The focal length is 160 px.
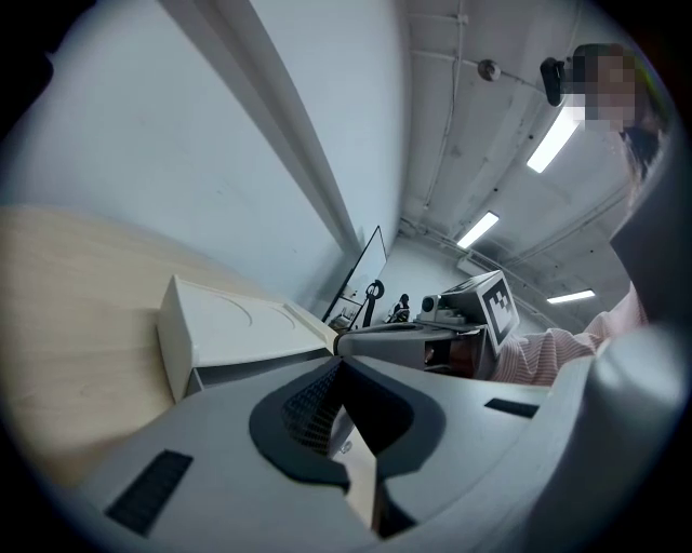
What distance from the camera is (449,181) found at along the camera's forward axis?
7.359 feet

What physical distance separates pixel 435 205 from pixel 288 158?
3132 millimetres

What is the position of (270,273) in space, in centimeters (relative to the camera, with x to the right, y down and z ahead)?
(-51.7, 0.4, 109.1)

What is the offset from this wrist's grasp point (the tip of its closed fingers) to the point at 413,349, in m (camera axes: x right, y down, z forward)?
(0.048, 0.008, 0.009)

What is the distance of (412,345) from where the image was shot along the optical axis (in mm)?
120

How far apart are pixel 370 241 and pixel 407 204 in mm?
2120

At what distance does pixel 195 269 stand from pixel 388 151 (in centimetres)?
183.4

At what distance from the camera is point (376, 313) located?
4.016 m

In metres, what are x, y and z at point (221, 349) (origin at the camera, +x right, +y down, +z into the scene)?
(-0.113, 0.070, 0.121)

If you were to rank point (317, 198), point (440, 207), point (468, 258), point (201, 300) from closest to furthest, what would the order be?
1. point (201, 300)
2. point (317, 198)
3. point (440, 207)
4. point (468, 258)

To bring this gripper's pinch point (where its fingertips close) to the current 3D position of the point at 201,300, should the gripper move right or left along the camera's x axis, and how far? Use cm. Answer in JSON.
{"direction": "left", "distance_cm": 18.8}

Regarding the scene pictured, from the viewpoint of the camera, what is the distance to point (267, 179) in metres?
0.720

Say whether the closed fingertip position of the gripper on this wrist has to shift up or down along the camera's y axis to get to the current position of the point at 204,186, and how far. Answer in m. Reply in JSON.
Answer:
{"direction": "up", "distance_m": 0.399}

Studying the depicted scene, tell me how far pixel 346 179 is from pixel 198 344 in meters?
1.194

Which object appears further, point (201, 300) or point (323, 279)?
point (323, 279)

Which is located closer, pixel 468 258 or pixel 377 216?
pixel 377 216

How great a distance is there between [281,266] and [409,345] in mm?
1167

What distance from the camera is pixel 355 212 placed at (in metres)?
1.416

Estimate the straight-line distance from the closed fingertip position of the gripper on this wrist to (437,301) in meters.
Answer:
0.125

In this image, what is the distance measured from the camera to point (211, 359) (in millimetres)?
103

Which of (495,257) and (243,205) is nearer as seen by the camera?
(243,205)

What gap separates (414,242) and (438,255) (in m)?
0.738

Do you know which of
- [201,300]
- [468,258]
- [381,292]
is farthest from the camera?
[468,258]

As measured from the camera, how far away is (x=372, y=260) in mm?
2057

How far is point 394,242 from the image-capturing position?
4.381 meters

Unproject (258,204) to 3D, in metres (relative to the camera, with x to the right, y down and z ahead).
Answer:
(-0.444, -0.359, 0.757)

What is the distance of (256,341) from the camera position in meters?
0.172
